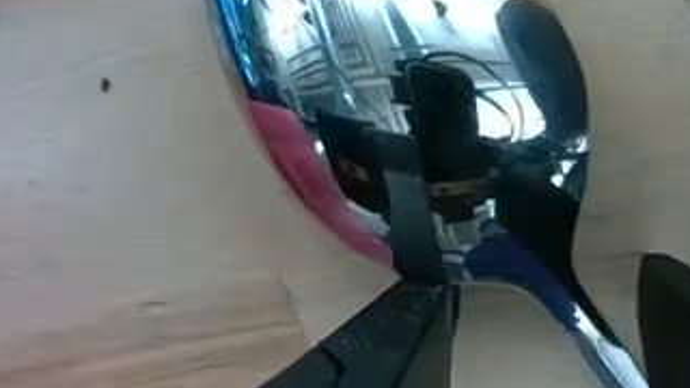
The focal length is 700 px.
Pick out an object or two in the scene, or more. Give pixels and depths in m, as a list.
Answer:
- metal spoon (391,24): 0.081 m

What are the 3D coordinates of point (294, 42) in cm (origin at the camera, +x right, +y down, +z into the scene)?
(-0.6, -1.8, 8.4)

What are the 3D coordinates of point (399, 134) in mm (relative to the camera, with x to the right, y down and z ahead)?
(7, -7, 85)

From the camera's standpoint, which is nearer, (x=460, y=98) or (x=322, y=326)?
(x=460, y=98)

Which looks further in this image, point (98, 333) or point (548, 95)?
point (98, 333)

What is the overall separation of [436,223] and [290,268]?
0.023 m

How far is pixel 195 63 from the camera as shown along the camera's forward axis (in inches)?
3.62

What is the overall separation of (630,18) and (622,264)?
0.113 feet

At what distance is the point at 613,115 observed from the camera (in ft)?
0.287

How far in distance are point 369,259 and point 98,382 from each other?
44 mm

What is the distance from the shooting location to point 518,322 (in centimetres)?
9.9

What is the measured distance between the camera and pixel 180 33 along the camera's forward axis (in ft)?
0.298

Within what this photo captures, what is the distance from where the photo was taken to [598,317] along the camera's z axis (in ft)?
0.314

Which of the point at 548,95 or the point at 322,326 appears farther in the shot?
the point at 322,326

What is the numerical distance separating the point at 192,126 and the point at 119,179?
0.013m

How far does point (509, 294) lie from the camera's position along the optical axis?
0.097 metres

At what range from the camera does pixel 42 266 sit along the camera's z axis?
10.4 cm

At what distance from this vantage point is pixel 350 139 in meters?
0.086
